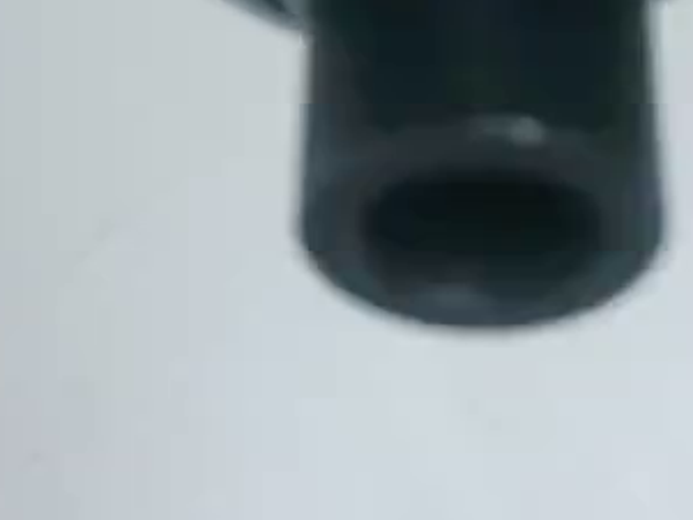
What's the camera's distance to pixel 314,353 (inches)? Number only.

12.5

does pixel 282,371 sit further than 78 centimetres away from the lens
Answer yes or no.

No

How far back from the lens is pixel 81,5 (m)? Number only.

0.287

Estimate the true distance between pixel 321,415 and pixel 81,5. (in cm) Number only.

13.8

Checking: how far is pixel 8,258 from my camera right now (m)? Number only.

0.292

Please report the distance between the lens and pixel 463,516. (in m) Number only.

0.333

